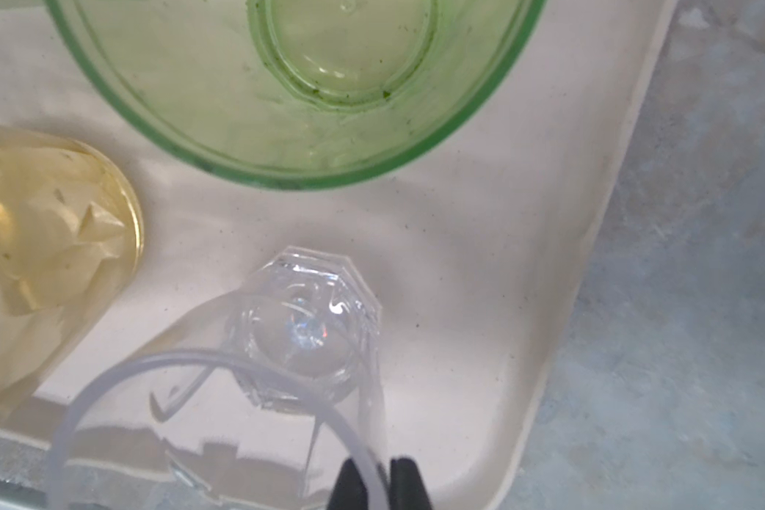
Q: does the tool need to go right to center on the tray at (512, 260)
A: Yes
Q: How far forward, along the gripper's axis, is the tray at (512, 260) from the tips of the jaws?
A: 66 mm or so.
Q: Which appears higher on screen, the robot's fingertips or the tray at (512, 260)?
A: In the frame, the tray at (512, 260) appears higher than the robot's fingertips.
